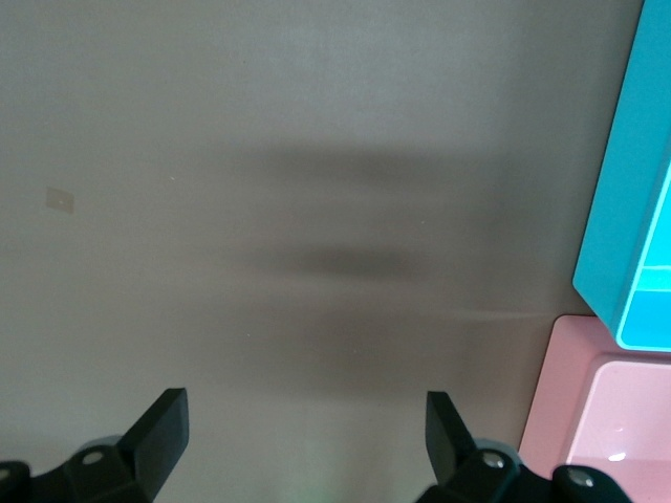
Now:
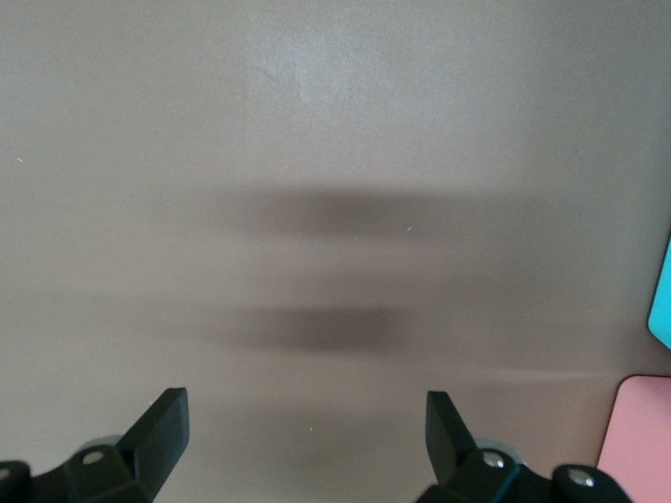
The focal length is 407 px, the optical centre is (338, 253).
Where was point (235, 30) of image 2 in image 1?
[317, 101]
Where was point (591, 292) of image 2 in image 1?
[538, 262]
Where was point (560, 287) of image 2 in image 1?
[518, 259]
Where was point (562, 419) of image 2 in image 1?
[519, 343]
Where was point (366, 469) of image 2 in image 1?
[392, 378]
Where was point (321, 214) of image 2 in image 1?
[367, 214]
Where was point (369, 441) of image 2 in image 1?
[394, 359]
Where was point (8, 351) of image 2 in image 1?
[158, 302]
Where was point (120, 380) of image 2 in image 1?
[231, 321]
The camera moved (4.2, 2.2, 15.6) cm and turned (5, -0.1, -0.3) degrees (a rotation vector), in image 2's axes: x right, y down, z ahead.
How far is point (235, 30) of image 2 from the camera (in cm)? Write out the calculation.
Match in image 1: (317, 101)
Lens distortion: small
Without the rotation = (317, 101) rotated by (-5, 0.1, 0.3) degrees = (319, 140)
Parallax in y = 140 - 30 = 110 px
Pixels from centre = 140 - 253 = -113 px
Depth = (focal length * move down - pixels from centre * move ahead) / parallax = (407 * 2.2 - (-113) * 15.6) / 110 = (895.4 - (-1762.8)) / 110 = 2658.2 / 110 = 24.2 cm
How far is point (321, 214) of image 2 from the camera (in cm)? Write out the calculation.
Match in image 1: (367, 214)
Lens distortion: small
Without the rotation = (367, 214) rotated by (-5, 0.1, 0.3) degrees = (368, 250)
Parallax in x = 368 - 321 = 47 px
Pixels from centre = 368 - 338 = 30 px
Depth = (focal length * move right - pixels from centre * move ahead) / parallax = (407 * 4.2 - 30 * 15.6) / 47 = (1709.4 - 468) / 47 = 1241.4 / 47 = 26.4 cm
